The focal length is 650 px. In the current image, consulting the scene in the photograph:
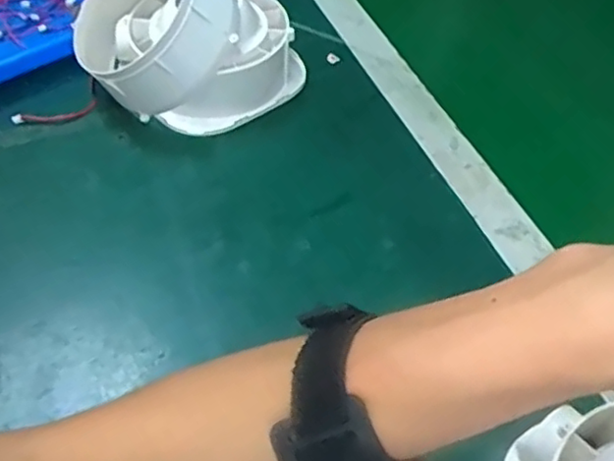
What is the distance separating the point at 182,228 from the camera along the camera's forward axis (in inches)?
17.89

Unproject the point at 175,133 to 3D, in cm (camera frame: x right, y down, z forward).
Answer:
(-10.4, -7.7, 51.0)

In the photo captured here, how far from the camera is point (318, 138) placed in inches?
20.24

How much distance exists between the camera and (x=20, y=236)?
43.6 centimetres

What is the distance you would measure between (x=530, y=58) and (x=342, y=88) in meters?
0.56

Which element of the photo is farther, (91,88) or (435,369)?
(91,88)

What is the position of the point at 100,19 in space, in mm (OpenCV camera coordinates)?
(-166, -170, 517)

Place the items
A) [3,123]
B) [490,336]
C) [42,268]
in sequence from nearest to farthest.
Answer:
[490,336] < [42,268] < [3,123]

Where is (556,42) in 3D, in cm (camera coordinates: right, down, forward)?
(37.4, -28.2, 96.7)

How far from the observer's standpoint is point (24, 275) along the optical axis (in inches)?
16.54

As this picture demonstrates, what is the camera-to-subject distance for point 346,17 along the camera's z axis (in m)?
0.60

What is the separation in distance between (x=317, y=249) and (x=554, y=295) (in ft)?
0.83

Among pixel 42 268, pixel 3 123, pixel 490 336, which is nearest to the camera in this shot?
pixel 490 336

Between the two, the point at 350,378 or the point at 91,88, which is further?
the point at 91,88

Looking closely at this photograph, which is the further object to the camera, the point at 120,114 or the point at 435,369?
the point at 120,114

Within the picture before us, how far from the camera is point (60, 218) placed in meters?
0.45

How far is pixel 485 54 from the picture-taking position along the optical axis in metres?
1.06

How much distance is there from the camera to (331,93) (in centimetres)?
55.3

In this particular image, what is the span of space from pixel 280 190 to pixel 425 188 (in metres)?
0.11

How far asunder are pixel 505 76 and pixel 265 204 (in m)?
0.69

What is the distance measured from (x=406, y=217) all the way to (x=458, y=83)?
0.72 metres

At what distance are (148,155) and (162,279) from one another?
0.385 ft

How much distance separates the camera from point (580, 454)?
321mm
